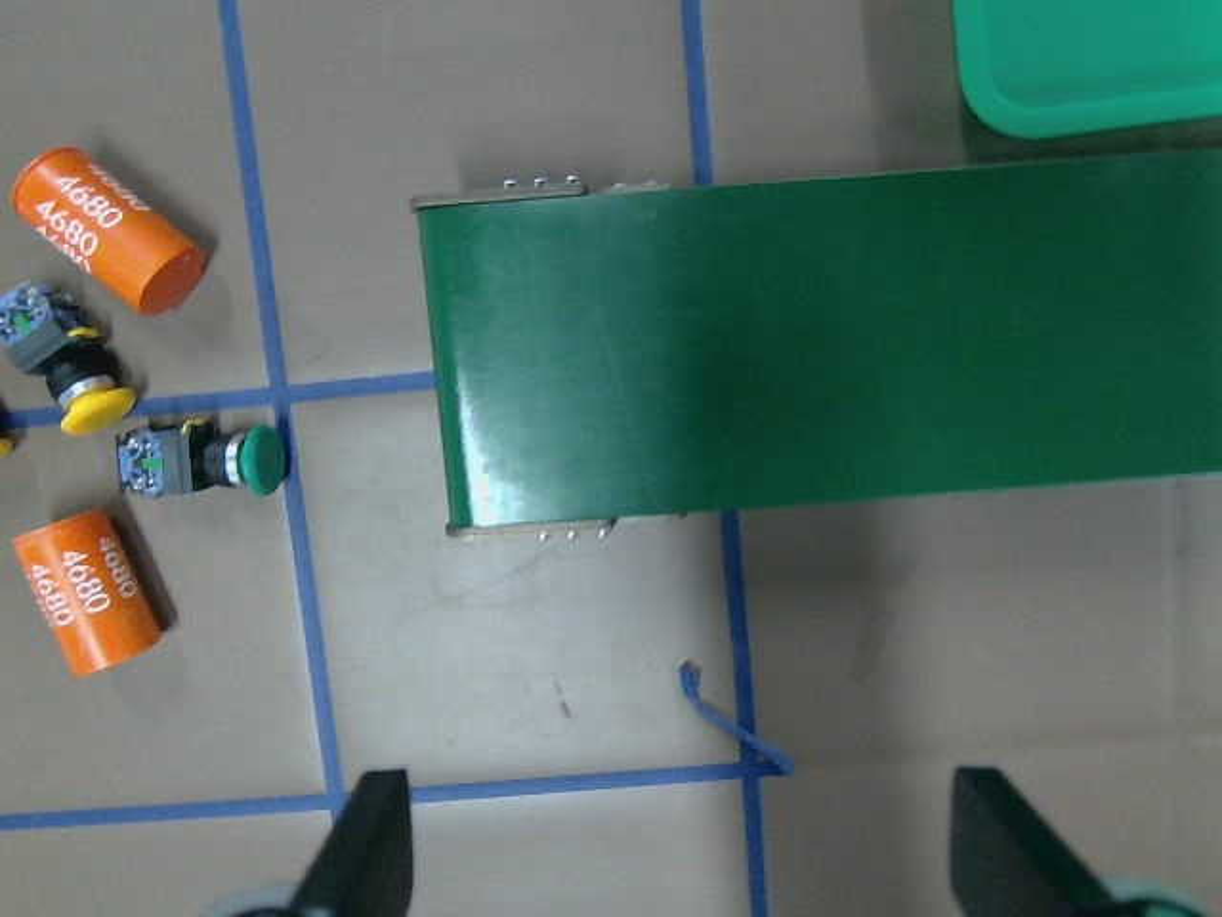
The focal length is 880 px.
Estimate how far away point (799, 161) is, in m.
0.463
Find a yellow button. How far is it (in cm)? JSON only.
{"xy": [90, 411], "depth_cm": 45.2}
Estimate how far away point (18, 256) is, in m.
0.476
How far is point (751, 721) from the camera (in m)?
0.502
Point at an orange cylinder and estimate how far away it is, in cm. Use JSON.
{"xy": [65, 195], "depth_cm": 42.8}
